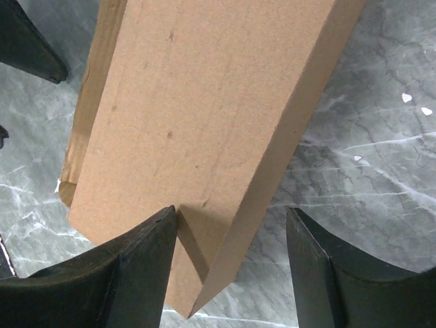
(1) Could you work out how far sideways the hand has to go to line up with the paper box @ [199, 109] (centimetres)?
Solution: 1.4 cm left
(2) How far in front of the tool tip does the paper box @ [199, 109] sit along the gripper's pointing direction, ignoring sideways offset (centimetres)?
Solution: 2.7 cm
